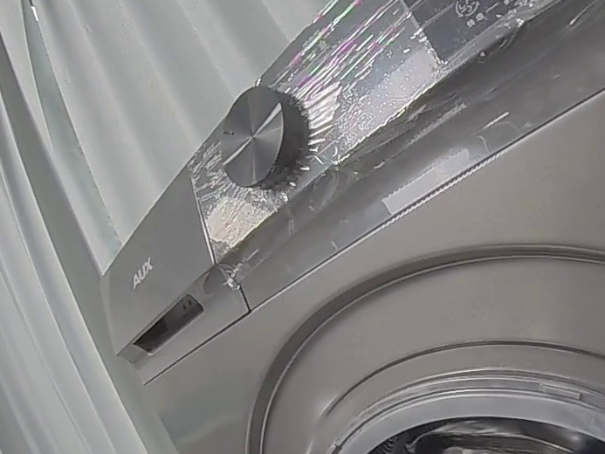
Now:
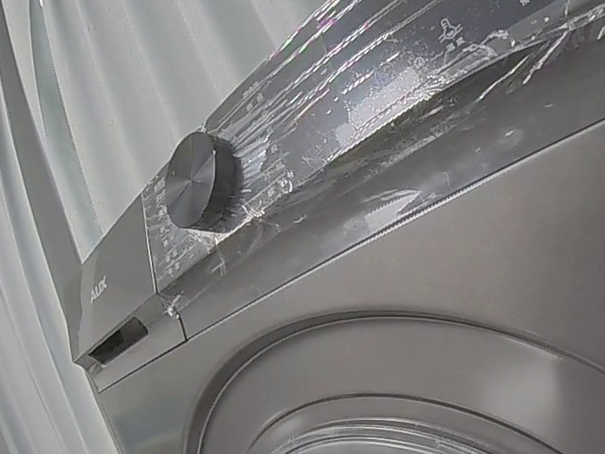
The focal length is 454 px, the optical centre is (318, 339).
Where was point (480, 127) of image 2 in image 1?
[571, 53]
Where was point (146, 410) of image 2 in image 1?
[201, 395]
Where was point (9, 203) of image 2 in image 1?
[20, 216]
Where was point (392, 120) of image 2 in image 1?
[480, 50]
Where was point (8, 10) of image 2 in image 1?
[2, 24]
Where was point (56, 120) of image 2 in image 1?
[61, 128]
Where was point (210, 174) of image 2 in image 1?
[277, 126]
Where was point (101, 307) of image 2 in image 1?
[145, 292]
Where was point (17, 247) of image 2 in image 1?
[32, 258]
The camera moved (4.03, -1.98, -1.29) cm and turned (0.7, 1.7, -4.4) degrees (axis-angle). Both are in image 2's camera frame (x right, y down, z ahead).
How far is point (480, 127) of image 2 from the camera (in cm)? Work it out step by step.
In image 1: (571, 53)
Lens distortion: too large to triangulate
Depth by eye ≈ 16.9 cm
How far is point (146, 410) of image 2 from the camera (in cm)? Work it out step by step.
In image 1: (201, 395)
Lens distortion: too large to triangulate
Depth by eye ≈ 39.4 cm
